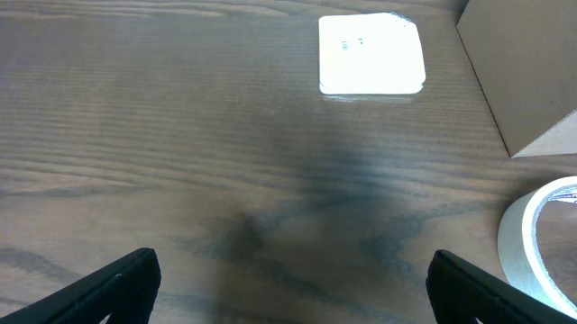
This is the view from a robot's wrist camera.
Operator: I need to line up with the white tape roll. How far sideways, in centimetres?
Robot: right: 12.4 cm
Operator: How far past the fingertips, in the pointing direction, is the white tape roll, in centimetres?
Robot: about 3.7 cm
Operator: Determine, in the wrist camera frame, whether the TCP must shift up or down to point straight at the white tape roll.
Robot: down
